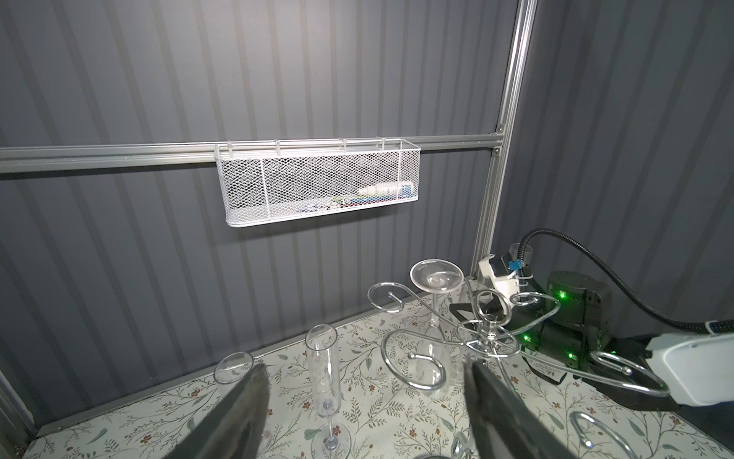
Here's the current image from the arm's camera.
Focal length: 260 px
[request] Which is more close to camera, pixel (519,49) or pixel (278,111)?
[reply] Pixel (278,111)
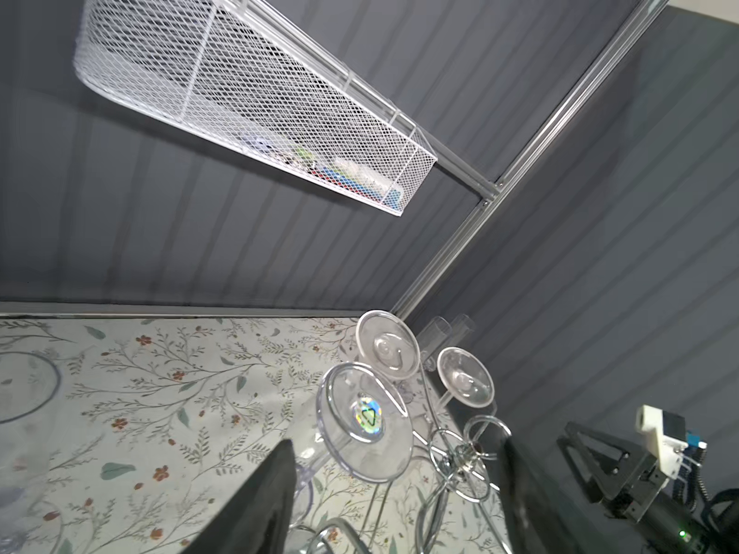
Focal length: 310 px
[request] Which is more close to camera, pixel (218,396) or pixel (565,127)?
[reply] Pixel (218,396)
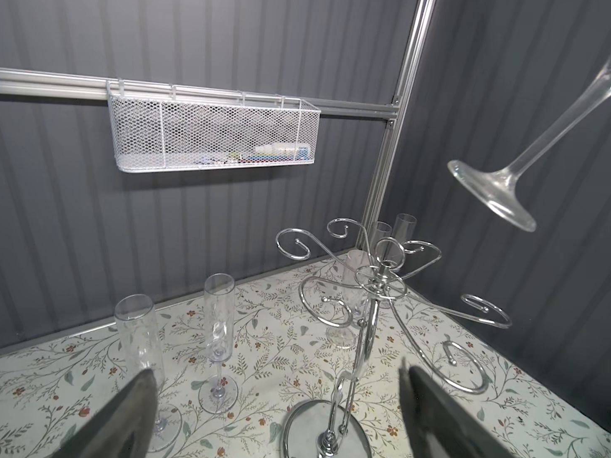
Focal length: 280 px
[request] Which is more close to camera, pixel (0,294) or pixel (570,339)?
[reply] Pixel (0,294)
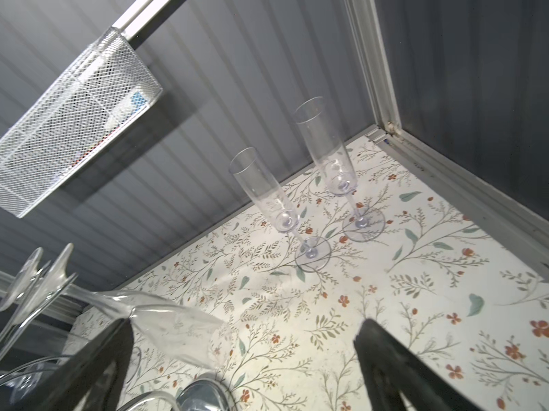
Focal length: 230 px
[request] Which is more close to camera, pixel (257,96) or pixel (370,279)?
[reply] Pixel (370,279)
